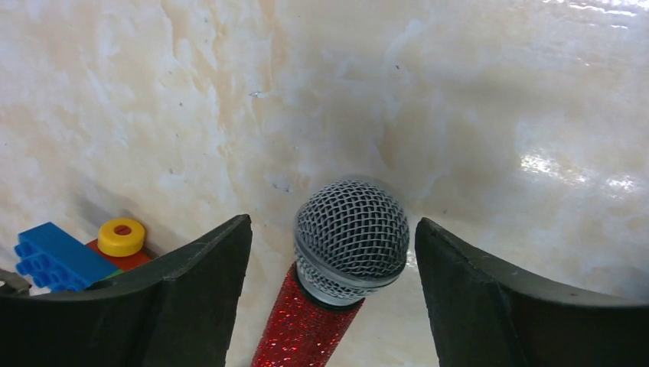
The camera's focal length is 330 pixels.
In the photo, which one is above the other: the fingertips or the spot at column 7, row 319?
the fingertips

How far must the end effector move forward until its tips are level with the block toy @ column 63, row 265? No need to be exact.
1 centimeter

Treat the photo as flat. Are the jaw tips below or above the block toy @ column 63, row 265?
above

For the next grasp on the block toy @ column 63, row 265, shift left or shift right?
left

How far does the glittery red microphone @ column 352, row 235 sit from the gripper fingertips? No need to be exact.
2 centimeters

